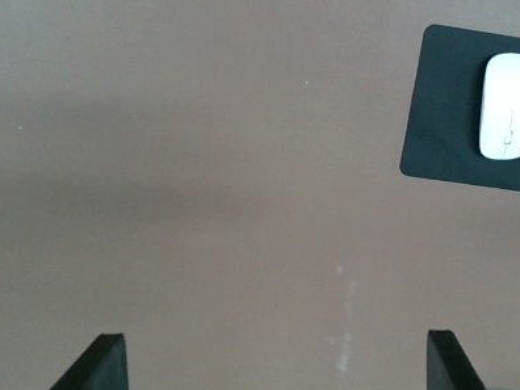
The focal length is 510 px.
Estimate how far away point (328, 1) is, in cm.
51.8
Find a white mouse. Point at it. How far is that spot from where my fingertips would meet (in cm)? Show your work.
Where the fingertips would meet: pixel (279, 341), depth ≈ 16.4 cm
White mouse: pixel (512, 76), depth ≈ 51.9 cm
Forward = object depth − fingertip depth = 51.9 − 16.4 = 35.5 cm
Right of the fingertips ≈ 21.6 cm
Down from the fingertips ≈ -13.6 cm
Straight-line distance = √(forward² + right² + down²) = √(35.5² + 21.6² + (-13.6)²) = 43.7 cm
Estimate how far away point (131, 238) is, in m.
0.566
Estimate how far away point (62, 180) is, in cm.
55.0
